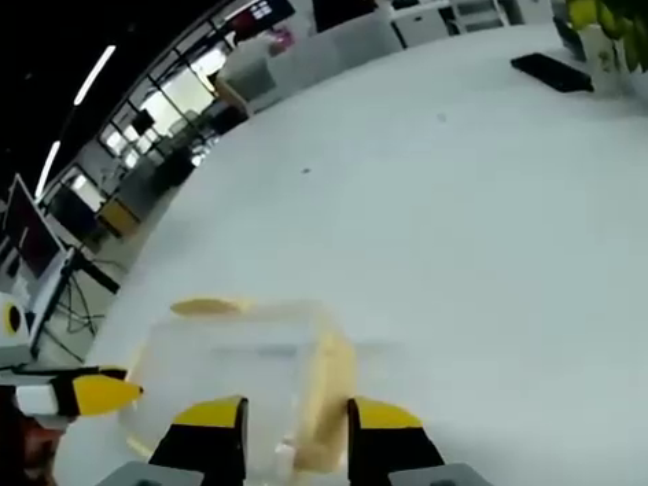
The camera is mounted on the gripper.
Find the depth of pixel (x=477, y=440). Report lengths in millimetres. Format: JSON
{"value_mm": 116}
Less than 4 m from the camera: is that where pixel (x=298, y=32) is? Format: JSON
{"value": true}
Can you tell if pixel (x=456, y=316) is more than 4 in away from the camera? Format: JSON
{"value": true}
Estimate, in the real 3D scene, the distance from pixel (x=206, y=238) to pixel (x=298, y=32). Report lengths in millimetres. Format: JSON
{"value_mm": 3355}
